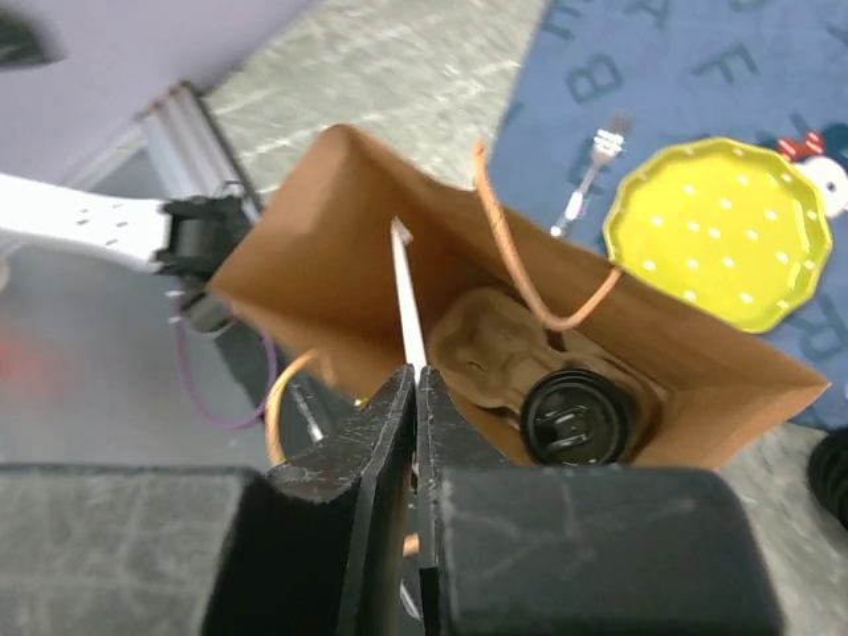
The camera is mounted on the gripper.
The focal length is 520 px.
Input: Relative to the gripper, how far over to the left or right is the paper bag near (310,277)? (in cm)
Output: 7.6 cm to the left.
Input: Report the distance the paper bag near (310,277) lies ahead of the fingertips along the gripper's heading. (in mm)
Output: 154 mm.
